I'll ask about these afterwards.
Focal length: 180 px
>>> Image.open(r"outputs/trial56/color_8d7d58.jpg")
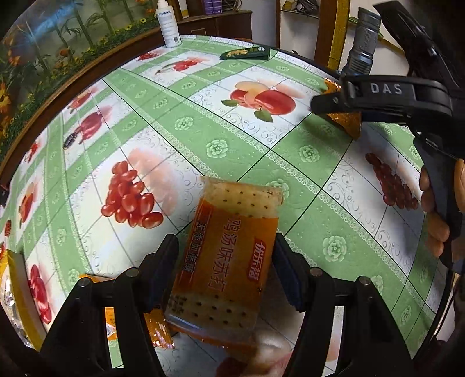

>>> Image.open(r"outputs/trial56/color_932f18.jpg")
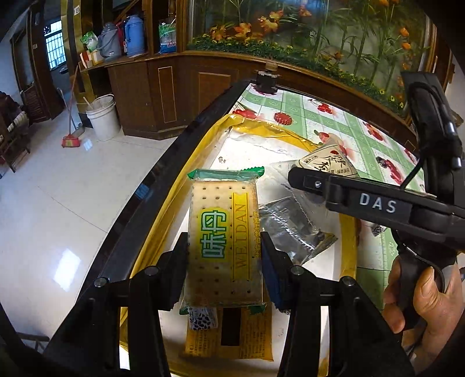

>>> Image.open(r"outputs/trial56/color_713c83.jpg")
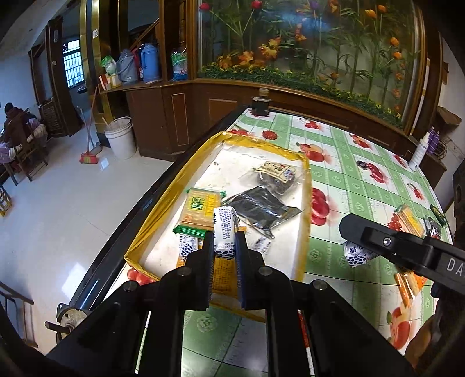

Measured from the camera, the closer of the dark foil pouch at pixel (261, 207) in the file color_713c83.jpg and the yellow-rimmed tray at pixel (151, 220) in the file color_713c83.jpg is the yellow-rimmed tray.
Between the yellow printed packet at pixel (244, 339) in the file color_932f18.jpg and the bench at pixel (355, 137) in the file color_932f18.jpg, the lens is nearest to the yellow printed packet.
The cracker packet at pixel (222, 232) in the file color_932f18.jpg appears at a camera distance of 11.0 centimetres.
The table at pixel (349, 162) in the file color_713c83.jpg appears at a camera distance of 38.4 centimetres.
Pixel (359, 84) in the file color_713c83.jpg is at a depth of 85.2 centimetres.
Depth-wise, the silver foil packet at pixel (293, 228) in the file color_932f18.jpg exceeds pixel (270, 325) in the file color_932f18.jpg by 5.2 centimetres.
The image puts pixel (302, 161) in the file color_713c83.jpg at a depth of 32.1 centimetres.
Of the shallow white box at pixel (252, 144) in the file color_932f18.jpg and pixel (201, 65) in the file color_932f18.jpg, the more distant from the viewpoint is pixel (201, 65) in the file color_932f18.jpg.
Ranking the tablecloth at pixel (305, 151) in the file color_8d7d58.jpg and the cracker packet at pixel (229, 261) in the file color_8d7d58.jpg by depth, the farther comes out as the tablecloth.
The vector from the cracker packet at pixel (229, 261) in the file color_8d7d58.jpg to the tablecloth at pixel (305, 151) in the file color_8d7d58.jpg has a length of 12.2 centimetres.
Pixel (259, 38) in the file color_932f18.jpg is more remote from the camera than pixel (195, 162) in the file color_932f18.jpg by 63.9 centimetres.
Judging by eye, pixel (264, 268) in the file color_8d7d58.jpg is 9.8 centimetres from the camera.
